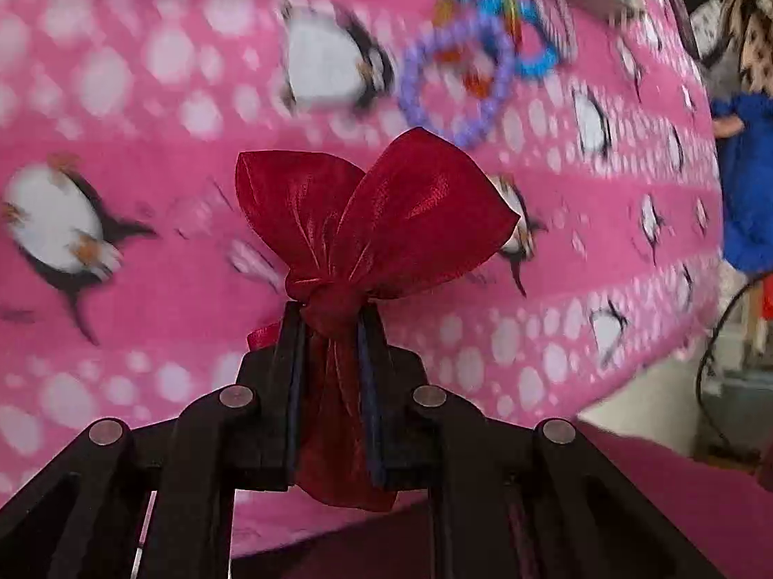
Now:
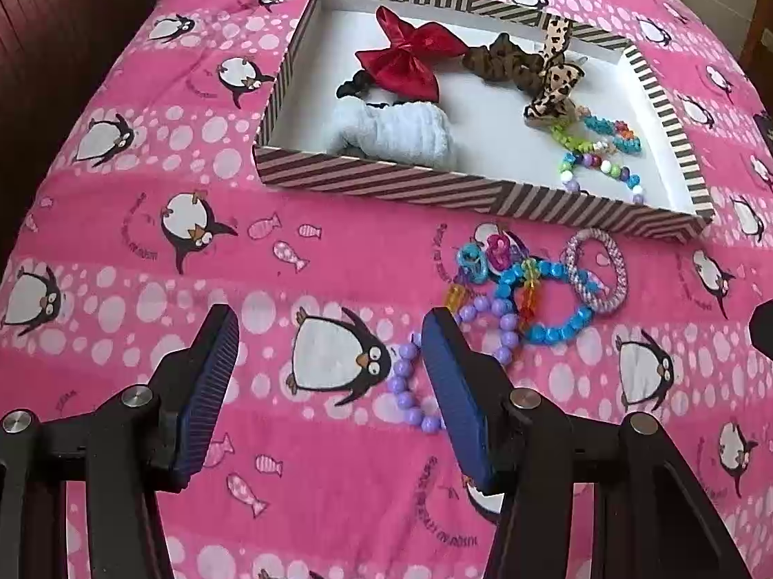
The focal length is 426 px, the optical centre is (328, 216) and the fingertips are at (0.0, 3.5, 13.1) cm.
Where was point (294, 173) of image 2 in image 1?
out of view
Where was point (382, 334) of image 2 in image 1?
[382, 36]
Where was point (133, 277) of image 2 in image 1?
out of view
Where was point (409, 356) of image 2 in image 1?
[415, 61]
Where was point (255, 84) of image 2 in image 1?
out of view
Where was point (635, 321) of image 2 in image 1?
[583, 77]
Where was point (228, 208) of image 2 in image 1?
out of view
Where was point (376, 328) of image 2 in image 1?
[374, 28]
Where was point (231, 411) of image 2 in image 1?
[209, 145]
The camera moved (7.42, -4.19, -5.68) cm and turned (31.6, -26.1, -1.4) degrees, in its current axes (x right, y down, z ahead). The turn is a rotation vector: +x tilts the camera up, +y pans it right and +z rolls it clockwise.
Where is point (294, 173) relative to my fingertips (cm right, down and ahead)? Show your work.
Same point in image 1: out of view, so can't triangulate
Depth by eye: about 25.1 cm
Right of the camera = (x - centre x) * depth / focal length = (294 - 328) * 25.1 / 426 = -2.0 cm
Down from the camera = (y - centre y) * depth / focal length = (173 - 216) * 25.1 / 426 = -2.5 cm
Offset = (right, down, depth) - fingertips = (-2.0, -2.5, 25.1) - (0.0, 3.5, 13.1) = (-2.0, -6.0, 12.0) cm
Would closing now pinch that exact spot? no
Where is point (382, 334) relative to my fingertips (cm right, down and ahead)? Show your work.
Same point in image 1: (382, 36)
Lens distortion: small
With the camera's turn undone = (382, 36) rotated by (-31.6, 26.1, 1.4) degrees = (601, 280)
Disparity in x = 601 - 382 = 219 px
Pixels from centre = 601 - 328 = 273 px
Depth = (focal length * move right - pixels from centre * move ahead) / disparity = (426 * 7.42 - 273 * (-5.68)) / 219 = (3160.92 - (-1550.64)) / 219 = 4711.56 / 219 = 21.5 cm
Right of the camera: about 2.9 cm
Down from the camera: about 6.1 cm
Offset = (right, down, depth) - fingertips = (2.9, 6.1, 21.5) - (0.0, 3.5, 13.1) = (2.9, 2.6, 8.4) cm
Would closing now pinch that exact spot? no
